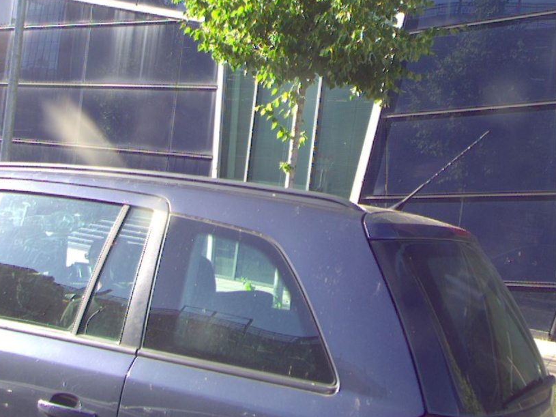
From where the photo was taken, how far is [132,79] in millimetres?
14549

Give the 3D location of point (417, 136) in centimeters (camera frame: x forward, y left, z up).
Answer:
(1159, -232, 118)

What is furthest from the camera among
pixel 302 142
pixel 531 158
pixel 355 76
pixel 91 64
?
pixel 91 64

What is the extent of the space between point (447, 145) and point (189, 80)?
5475 mm

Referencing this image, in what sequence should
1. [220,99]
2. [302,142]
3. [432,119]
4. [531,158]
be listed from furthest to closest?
[220,99] > [432,119] > [531,158] > [302,142]

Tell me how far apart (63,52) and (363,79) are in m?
10.5

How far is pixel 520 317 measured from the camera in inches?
89.9

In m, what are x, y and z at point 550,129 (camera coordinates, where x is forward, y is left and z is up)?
(10.65, -4.14, 1.17)

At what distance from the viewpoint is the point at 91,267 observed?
325cm

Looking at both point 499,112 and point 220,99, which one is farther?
point 220,99

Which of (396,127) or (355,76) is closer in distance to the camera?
(355,76)

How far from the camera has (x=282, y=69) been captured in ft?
22.6

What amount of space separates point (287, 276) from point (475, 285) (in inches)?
23.8

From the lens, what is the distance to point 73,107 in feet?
50.4

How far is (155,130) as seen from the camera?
561 inches

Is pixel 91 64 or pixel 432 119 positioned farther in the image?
pixel 91 64

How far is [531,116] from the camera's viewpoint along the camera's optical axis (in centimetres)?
1082

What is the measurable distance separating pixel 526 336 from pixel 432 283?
62cm

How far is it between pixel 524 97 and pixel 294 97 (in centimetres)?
484

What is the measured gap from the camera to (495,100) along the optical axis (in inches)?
435

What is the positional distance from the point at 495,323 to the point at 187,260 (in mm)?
890

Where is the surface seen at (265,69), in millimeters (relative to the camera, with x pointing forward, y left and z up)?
(6920, 141, 1360)

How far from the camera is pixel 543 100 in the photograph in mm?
10731
